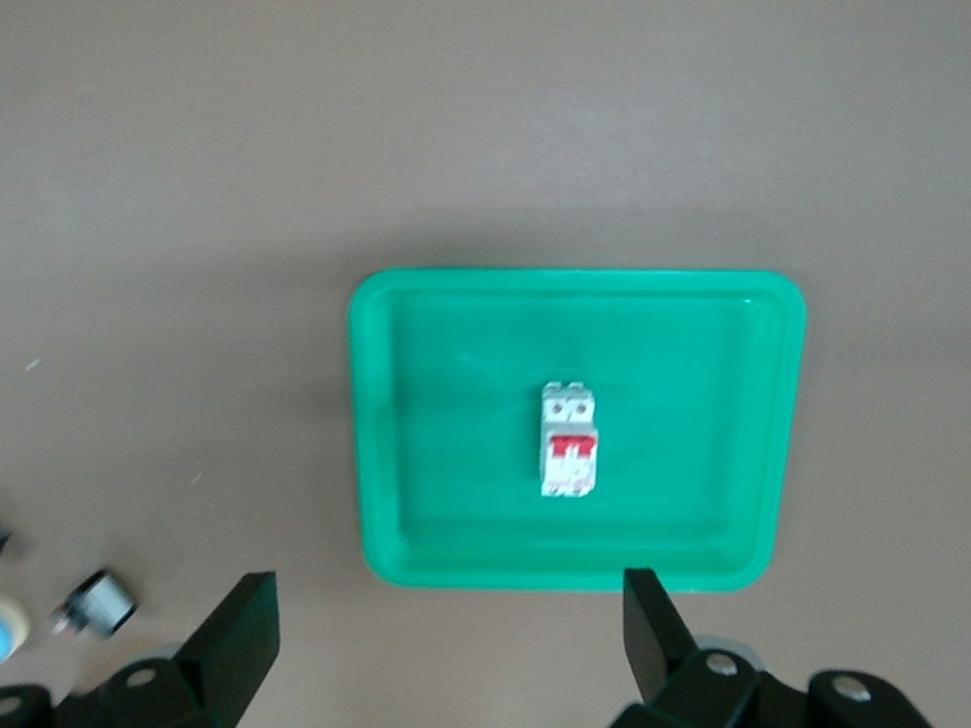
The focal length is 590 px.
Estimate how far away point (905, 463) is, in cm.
47.7
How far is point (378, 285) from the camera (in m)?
0.42
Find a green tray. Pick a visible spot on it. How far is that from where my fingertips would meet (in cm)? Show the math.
Where the fingertips would meet: pixel (450, 580), depth ≈ 16.4 cm
Green tray: pixel (686, 355), depth ≈ 45.8 cm
Ahead = object depth - fingertip depth = 45.8 - 16.4 = 29.4 cm
Right of the fingertips ≈ 16.5 cm
Down from the fingertips ≈ -6.8 cm
Total distance = sqrt(ahead^2 + right^2 + down^2) = sqrt(29.4^2 + 16.5^2 + (-6.8)^2) = 34.4 cm
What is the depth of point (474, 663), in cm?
54.1
